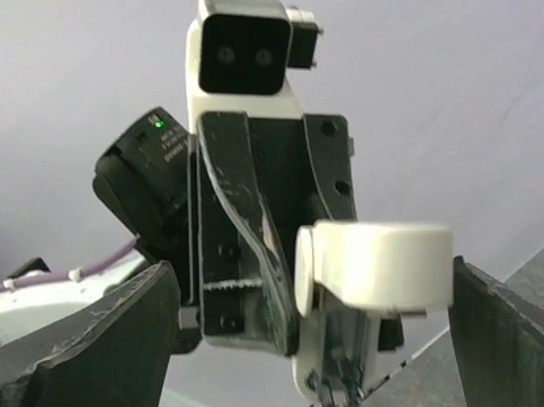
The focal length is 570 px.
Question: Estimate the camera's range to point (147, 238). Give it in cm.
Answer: About 35.2 centimeters

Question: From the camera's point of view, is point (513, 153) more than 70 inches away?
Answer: Nope

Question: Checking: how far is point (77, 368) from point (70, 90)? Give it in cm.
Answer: About 71.2 centimeters

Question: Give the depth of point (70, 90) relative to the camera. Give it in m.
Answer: About 0.744 meters

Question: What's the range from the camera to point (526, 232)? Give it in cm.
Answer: About 77.4 centimeters

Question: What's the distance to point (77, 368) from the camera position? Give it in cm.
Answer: About 9.0 centimeters

